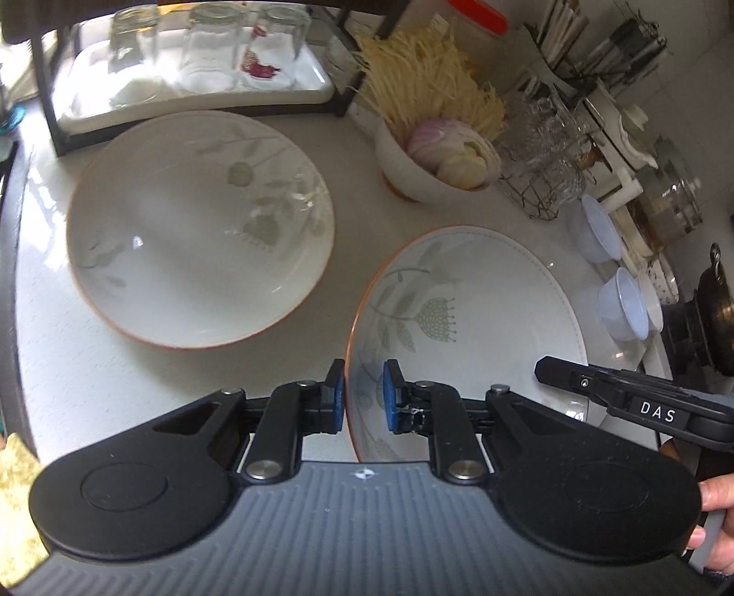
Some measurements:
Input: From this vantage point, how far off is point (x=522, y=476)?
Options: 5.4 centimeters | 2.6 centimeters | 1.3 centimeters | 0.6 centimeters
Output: 5.4 centimeters
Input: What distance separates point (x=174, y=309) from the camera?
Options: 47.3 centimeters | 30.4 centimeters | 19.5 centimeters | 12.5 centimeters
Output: 19.5 centimeters
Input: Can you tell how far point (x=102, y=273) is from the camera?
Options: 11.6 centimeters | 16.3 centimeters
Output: 16.3 centimeters
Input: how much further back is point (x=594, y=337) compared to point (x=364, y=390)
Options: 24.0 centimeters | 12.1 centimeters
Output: 24.0 centimeters
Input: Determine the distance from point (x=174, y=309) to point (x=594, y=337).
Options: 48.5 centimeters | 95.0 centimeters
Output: 48.5 centimeters
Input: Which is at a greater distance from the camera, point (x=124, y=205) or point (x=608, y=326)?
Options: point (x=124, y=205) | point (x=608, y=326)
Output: point (x=608, y=326)
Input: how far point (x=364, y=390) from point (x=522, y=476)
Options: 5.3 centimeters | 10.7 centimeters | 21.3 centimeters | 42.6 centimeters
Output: 10.7 centimeters
